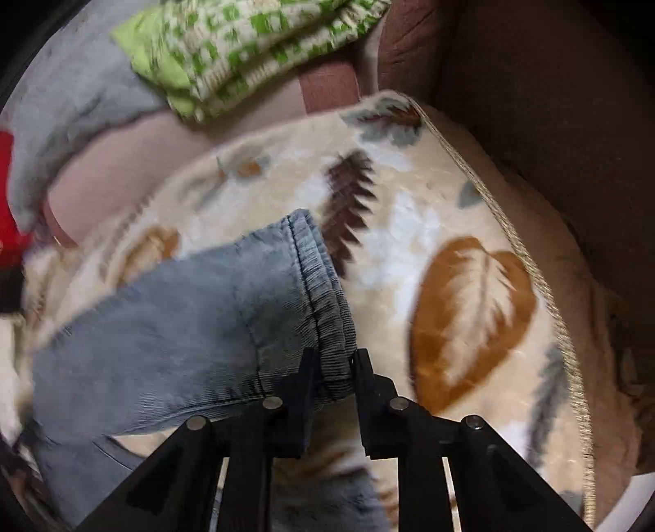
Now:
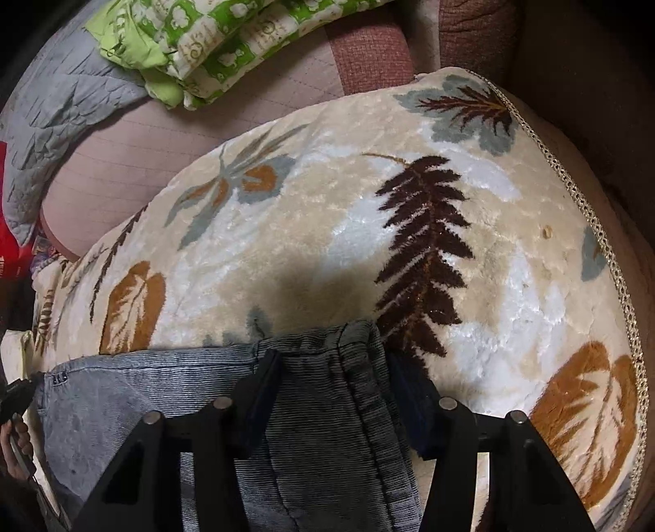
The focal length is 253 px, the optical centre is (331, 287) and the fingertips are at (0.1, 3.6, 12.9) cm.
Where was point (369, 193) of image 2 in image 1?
[319, 175]
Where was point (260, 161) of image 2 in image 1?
[250, 160]
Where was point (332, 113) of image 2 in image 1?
[299, 128]
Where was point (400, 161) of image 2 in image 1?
[339, 157]
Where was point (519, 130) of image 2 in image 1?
[425, 131]
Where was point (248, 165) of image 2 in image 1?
[241, 163]
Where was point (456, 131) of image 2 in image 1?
[377, 135]
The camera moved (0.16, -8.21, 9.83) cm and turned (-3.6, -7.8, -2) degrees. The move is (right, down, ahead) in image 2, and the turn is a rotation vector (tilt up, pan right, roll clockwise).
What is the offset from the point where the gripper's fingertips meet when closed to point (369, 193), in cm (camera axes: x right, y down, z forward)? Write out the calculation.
In image 1: (319, 175)
Lens distortion: too large to triangulate
Depth by eye: about 15.7 cm
Right of the camera: about 2.5 cm
Down from the camera: about -6.2 cm
From the fingertips = (right, down, depth) - fingertips = (2.5, -6.2, 15.7) - (0.1, 3.6, 12.9) = (2.4, -9.8, 2.8) cm
Between the fingers? no
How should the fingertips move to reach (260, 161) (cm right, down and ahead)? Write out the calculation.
In image 1: (250, 160)
Lens distortion: too large to triangulate
Depth by eye: about 21.0 cm
Right of the camera: about -6.6 cm
Down from the camera: about -11.9 cm
From the fingertips = (right, down, depth) - fingertips = (-6.6, -11.9, 21.0) - (0.1, 3.6, 12.9) = (-6.7, -15.5, 8.1) cm
Between the fingers? no
